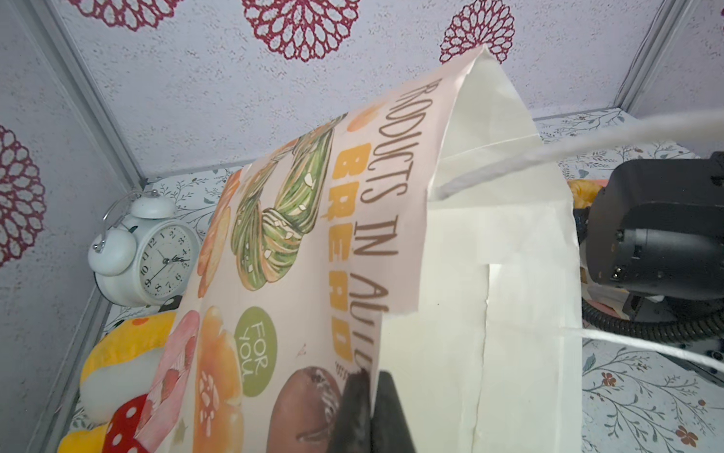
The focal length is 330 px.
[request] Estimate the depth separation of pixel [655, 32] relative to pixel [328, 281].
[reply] 62.3 centimeters
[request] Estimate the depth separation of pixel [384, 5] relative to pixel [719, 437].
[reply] 23.7 centimeters
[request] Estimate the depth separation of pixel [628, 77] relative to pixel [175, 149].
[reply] 14.0 centimeters
